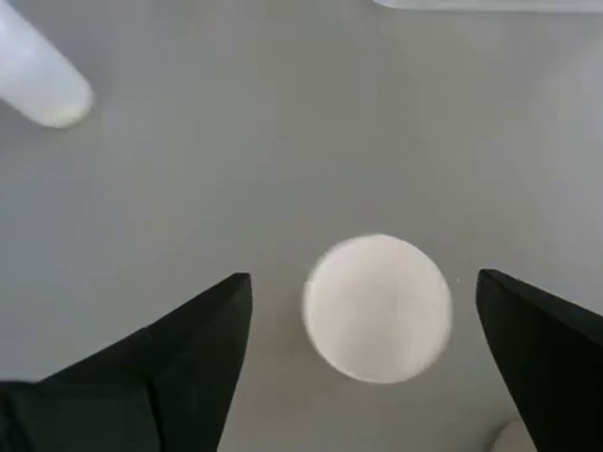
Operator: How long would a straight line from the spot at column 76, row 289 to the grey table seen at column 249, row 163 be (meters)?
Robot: 0.098 meters or so.
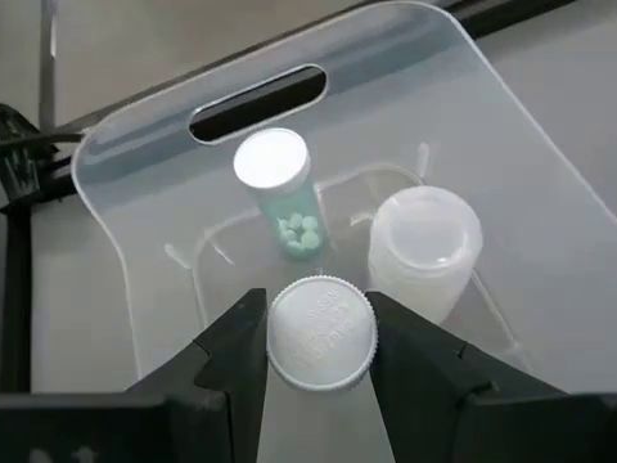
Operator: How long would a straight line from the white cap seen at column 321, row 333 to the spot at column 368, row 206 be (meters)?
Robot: 0.120 meters or so.
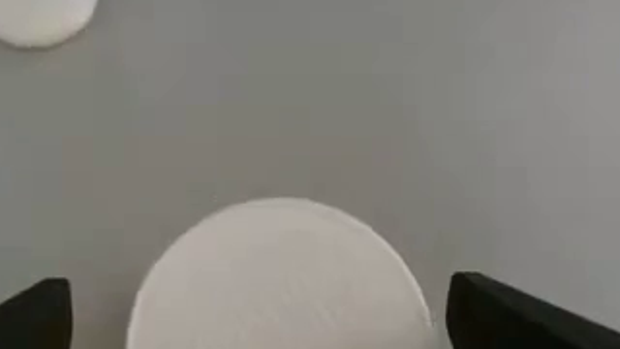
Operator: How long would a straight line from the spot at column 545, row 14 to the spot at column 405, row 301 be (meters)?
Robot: 0.129 meters or so.
